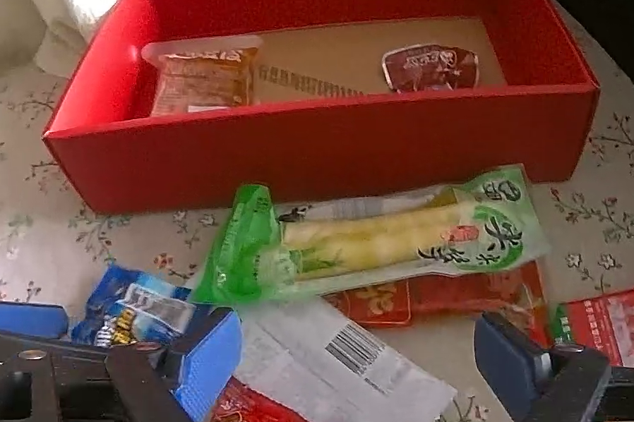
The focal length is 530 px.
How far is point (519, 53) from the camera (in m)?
0.324
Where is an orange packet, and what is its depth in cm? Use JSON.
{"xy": [202, 79], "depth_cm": 32.3}
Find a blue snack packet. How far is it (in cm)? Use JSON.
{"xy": [135, 311], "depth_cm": 23.9}
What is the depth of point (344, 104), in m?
0.232
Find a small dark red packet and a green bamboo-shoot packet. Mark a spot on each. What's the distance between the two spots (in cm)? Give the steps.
Small dark red packet: at (428, 68), depth ≈ 32.5 cm
Green bamboo-shoot packet: at (375, 241), depth ≈ 24.0 cm
Difference across the image ≈ 10.8 cm
Depth difference = 32.5 − 24.0 = 8.5 cm
Distance = √(difference across the image² + depth difference²) = √(10.8² + 8.5²) = 13.7 cm
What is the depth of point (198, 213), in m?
0.285
